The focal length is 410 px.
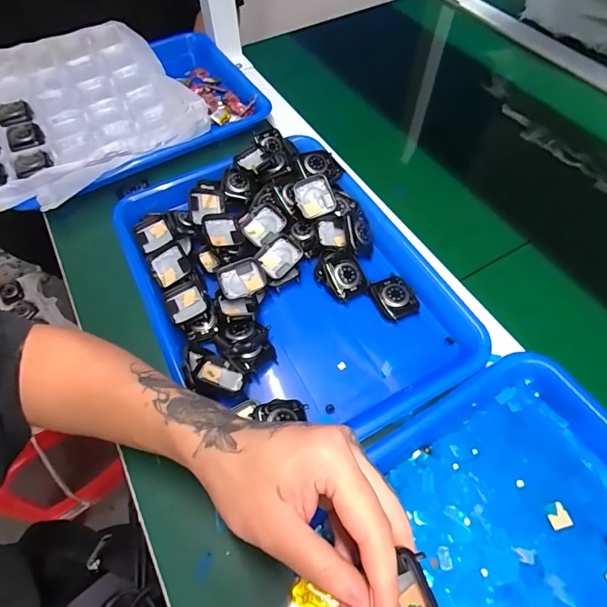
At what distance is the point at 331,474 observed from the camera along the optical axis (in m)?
0.201

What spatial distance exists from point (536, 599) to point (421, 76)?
0.874 meters

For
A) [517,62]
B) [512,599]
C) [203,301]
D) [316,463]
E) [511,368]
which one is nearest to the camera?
[316,463]

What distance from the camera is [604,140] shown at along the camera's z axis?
0.635 meters

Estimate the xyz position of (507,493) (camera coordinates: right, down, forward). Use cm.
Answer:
(14.8, 13.8, 31.2)

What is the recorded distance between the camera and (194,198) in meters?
0.421

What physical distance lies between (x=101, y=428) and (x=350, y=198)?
30.5 cm

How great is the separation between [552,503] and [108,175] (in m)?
0.510

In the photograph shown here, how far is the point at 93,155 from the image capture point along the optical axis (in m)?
0.438

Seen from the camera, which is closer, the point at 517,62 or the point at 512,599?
the point at 512,599

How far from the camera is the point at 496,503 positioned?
1.012 ft

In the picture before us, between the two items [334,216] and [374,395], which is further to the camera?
[334,216]

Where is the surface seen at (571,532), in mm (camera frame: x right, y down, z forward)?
(185, 157, 298)

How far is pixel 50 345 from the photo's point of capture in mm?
315

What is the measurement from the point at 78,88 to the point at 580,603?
28.21 inches

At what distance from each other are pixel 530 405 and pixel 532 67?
2.005ft

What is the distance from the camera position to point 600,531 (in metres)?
0.299

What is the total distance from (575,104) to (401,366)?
0.569 meters

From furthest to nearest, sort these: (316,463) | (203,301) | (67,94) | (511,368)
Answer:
(67,94), (203,301), (511,368), (316,463)

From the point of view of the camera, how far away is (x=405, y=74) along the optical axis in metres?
0.830

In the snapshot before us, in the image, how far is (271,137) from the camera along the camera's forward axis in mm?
457

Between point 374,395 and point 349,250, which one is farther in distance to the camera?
point 349,250

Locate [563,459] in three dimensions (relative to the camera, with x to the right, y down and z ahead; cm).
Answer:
(19.6, 11.7, 32.3)
